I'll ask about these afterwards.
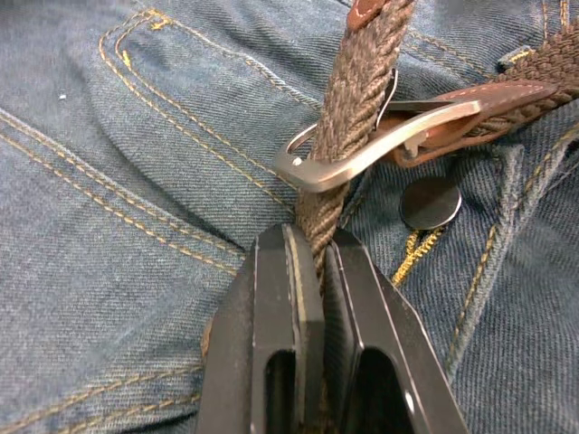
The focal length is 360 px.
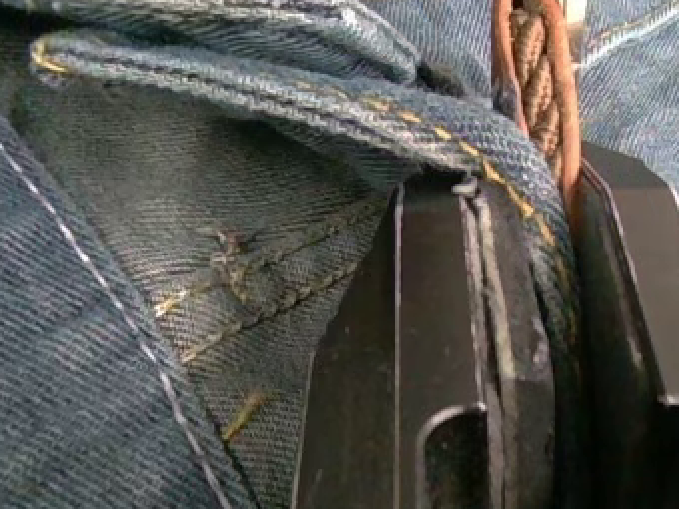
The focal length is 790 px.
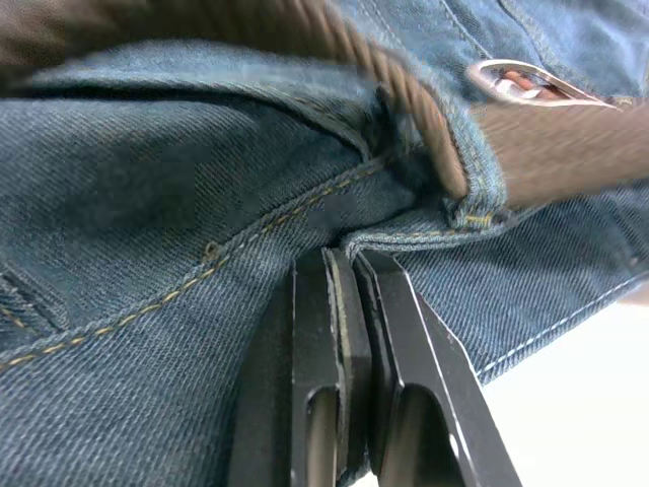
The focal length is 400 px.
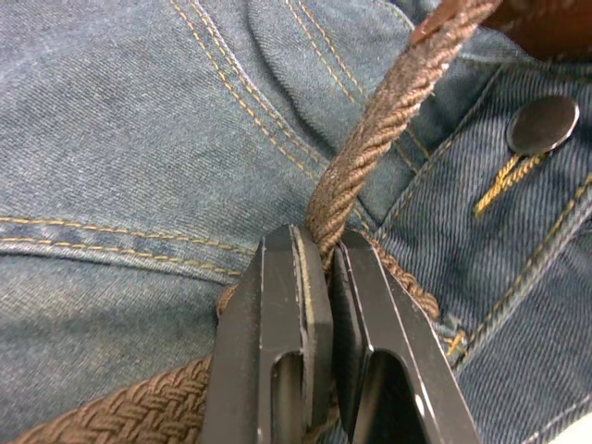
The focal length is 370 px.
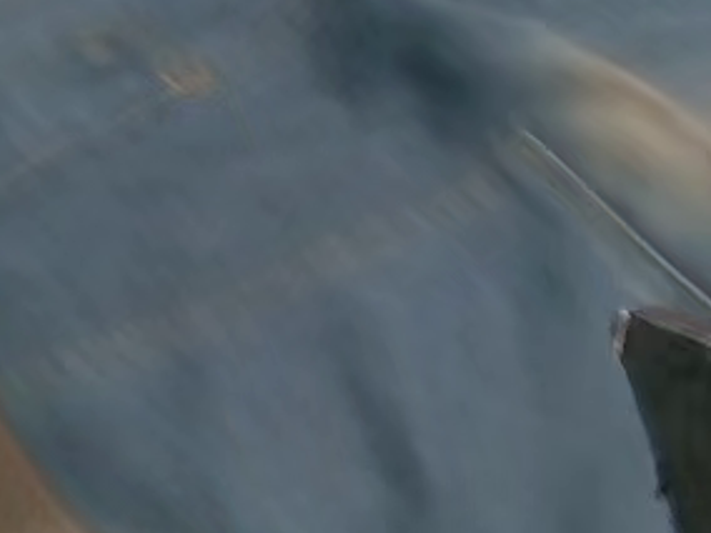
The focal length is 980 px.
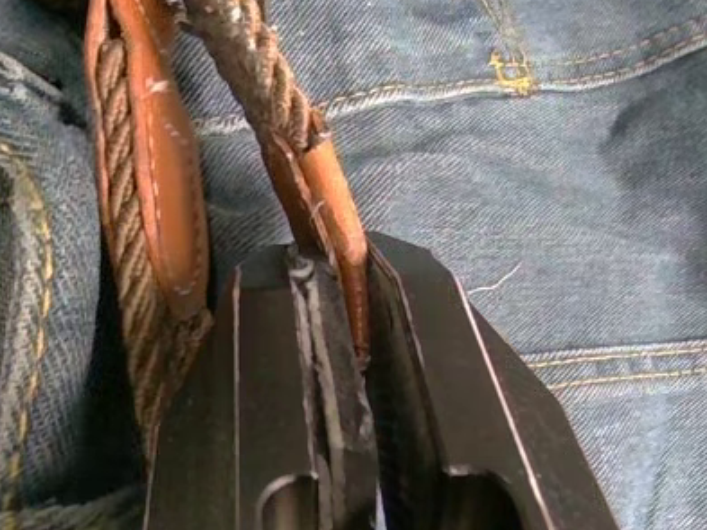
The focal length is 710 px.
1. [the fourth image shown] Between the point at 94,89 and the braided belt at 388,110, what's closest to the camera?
The braided belt at 388,110
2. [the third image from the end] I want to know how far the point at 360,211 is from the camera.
10.9cm
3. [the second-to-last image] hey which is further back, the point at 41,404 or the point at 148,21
The point at 148,21
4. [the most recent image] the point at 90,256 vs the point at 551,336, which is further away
The point at 551,336
